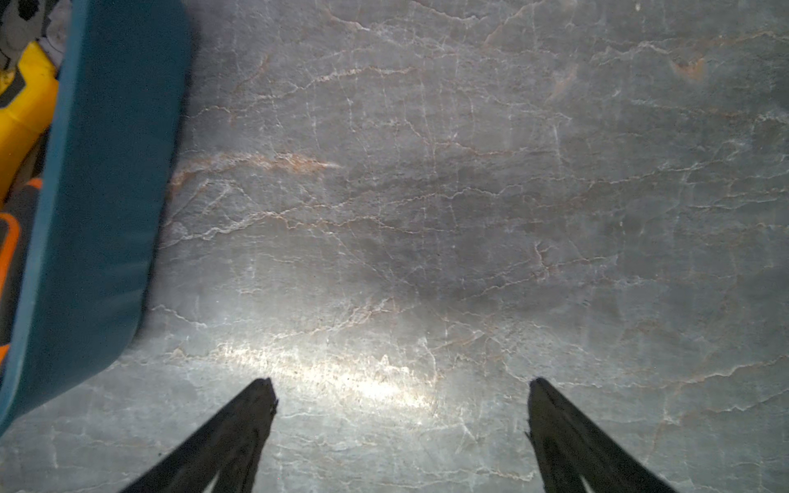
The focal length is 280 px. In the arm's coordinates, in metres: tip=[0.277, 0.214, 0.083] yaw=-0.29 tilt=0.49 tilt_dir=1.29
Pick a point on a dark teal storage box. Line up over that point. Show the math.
Dark teal storage box: at (127, 52)
Spot straight below the gripper: (398, 332)
Gap right in the image ~ -0.117 m
Gap up in the image ~ 0.125 m
Image right, in the arm's axes = (cos(yaw), sin(yaw)) = (cos(-0.29), sin(-0.29)) = (0.958, -0.286)
Image up, in the arm's axes = (-sin(yaw), cos(yaw)) = (0.286, 0.958)
Move = gap right * image right + gap up * image up = -0.117 * (0.958, -0.286) + 0.125 * (0.286, 0.958) = (-0.076, 0.153) m
Target = tip + move = (0.277, 0.214) + (-0.076, 0.153) = (0.201, 0.367) m
Distance to move = sqrt((-0.076)**2 + 0.153**2) = 0.171 m
Already lined up (within 0.02 m)? 0.171 >= 0.02, so no
